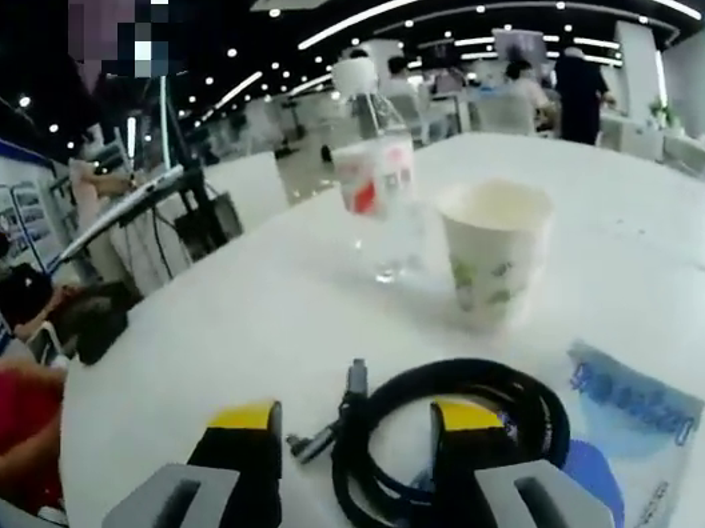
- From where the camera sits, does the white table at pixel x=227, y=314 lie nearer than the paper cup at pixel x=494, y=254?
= Nope.
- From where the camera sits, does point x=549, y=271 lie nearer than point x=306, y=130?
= Yep.
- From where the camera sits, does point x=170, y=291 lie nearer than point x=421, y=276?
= Nope.
